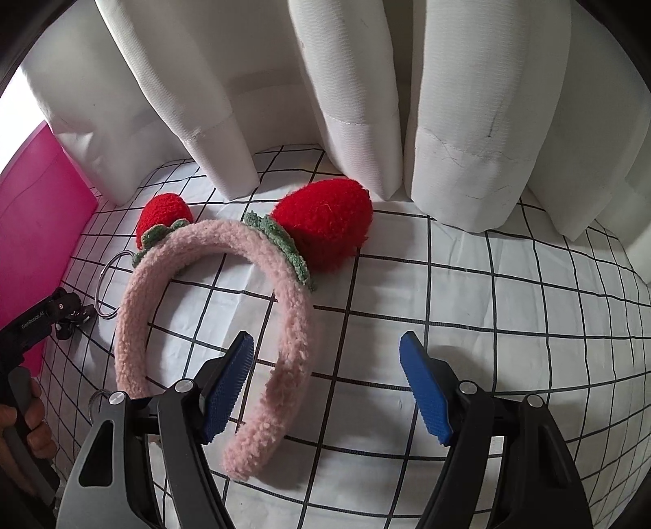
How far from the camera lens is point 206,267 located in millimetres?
169

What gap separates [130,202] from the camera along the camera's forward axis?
23.7 centimetres

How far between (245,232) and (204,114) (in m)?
0.10

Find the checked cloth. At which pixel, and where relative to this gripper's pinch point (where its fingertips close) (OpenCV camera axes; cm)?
(509, 305), offset (11.7, -1.8, 0.2)

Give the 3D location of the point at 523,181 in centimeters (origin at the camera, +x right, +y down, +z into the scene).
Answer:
(12.4, -6.0, 11.3)

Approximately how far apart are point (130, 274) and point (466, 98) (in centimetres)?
27.7

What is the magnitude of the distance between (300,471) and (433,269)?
14.3cm

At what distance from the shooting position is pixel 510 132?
0.08 m

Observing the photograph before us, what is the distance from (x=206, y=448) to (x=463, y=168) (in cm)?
21.8

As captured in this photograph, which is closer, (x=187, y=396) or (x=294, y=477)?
(x=187, y=396)

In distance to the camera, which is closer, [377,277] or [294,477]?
[294,477]

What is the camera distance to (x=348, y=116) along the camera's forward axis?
0.400 ft

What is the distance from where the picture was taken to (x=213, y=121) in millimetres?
140

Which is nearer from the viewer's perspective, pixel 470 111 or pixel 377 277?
pixel 470 111

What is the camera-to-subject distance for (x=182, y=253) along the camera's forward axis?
0.502 feet

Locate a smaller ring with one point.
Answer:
(98, 401)

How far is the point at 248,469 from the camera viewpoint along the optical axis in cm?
8.9

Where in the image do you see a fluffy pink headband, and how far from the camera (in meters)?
[212,309], 0.153 meters

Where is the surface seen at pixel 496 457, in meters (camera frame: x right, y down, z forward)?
(0.098, 0.104, 0.090)

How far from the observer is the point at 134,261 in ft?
0.47
